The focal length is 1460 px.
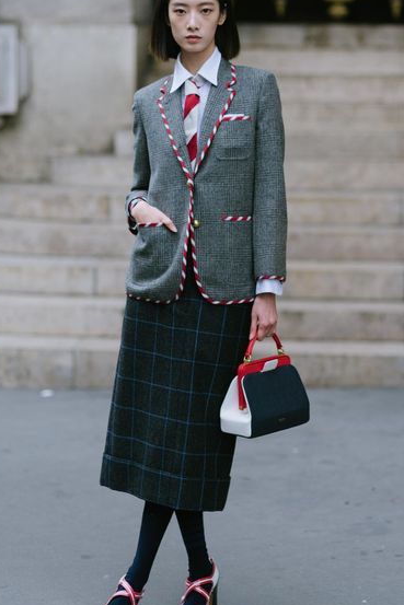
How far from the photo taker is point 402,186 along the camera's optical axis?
870cm

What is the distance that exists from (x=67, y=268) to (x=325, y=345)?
59.7 inches

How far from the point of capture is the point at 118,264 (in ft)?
26.3

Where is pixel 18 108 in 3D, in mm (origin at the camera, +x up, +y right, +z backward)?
(1254, -1190, -9390)

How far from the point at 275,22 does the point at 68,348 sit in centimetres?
427

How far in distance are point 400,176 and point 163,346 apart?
15.2 ft

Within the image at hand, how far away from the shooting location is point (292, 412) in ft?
13.9

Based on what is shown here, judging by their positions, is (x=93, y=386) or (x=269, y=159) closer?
(x=269, y=159)

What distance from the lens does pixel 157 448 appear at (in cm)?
438

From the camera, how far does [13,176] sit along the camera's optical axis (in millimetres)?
9461

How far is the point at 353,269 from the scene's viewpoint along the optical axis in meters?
7.95

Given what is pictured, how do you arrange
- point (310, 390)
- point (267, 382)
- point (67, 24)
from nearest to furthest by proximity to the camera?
point (267, 382) < point (310, 390) < point (67, 24)

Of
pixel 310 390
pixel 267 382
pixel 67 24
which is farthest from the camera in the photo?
pixel 67 24

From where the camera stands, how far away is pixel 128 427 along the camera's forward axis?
4.44m

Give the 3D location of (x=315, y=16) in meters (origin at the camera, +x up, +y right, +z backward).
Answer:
(2.19, 0.87, -11.12)

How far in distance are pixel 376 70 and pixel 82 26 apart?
2.00m

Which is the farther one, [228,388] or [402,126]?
[402,126]

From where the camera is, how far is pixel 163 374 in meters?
4.36

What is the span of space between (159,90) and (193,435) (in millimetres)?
1043

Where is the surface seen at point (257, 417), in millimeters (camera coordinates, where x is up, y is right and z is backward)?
(-327, 159, -4146)

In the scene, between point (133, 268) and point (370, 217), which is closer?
point (133, 268)

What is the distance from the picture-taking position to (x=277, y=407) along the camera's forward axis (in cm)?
420

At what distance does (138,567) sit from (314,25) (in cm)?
673
